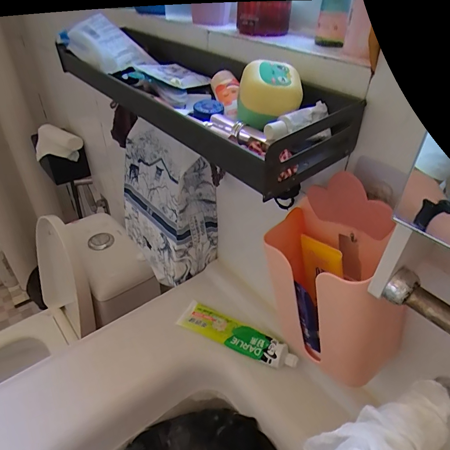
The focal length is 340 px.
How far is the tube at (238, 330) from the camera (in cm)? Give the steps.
Endpoints: (184, 312), (297, 364)
Physical size: about 20.4 cm
Apparent size = sqrt((297 - 184)^2 + (364 - 312)^2) = 124 px
Depth = focal length * physical size / apparent size = 340 * 20.4 / 124 = 55.9 cm
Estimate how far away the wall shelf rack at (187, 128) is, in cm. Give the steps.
Endpoints: (55, 45), (356, 140)
Physical size: about 39.4 cm
Apparent size = sqrt((356 - 55)^2 + (140 - 45)^2) = 316 px
Depth = focal length * physical size / apparent size = 340 * 39.4 / 316 = 42.4 cm
